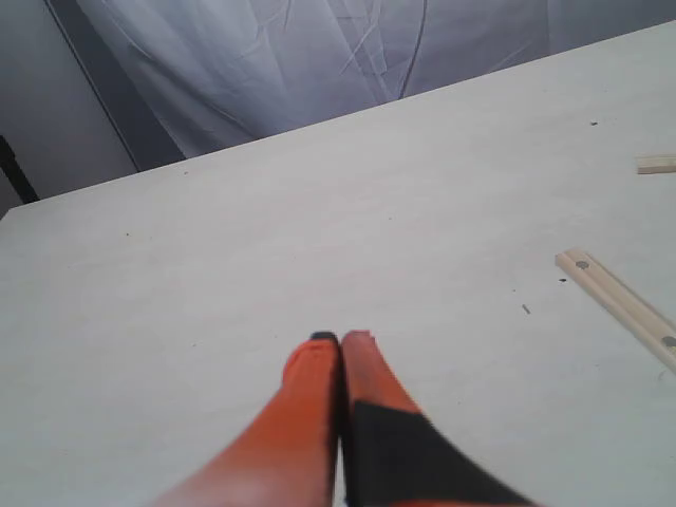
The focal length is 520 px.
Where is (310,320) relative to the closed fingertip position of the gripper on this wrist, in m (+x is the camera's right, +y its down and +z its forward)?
(-0.021, 0.035, 0.261)

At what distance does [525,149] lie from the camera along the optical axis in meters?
0.495

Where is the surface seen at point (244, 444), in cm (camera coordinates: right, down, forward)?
(-1.3, 3.0, 7.3)

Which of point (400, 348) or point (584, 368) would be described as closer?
point (584, 368)

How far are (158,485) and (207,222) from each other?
282 mm

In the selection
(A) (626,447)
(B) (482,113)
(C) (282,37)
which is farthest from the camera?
(C) (282,37)

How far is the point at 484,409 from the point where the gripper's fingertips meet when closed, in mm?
199

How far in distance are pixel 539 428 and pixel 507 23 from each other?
2.095ft

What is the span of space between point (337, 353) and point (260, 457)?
0.036m

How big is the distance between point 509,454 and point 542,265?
146 mm

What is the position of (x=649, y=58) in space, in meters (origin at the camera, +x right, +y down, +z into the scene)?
(0.350, -0.192, 0.587)

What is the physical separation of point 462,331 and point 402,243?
10.8cm

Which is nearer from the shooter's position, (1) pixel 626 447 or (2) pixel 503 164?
(1) pixel 626 447

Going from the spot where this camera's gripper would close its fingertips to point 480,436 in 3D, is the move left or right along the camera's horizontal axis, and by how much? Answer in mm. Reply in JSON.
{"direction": "right", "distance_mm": 74}

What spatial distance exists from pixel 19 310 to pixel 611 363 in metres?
0.490

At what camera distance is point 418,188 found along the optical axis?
0.487m

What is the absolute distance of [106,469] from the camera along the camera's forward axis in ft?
1.053

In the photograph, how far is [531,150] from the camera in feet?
1.609

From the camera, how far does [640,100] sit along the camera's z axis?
20.28 inches

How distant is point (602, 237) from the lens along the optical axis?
0.374 metres

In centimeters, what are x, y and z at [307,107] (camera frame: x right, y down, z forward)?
(-4.3, -18.8, 79.4)

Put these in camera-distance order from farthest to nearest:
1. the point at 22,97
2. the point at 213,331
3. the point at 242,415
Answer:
the point at 22,97
the point at 213,331
the point at 242,415

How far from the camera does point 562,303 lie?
335 millimetres

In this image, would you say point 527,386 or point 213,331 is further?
point 213,331

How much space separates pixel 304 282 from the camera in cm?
41.8

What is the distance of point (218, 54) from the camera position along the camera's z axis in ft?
2.458

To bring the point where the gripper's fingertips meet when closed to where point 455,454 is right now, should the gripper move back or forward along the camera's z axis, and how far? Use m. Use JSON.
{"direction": "back", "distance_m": 0.048}
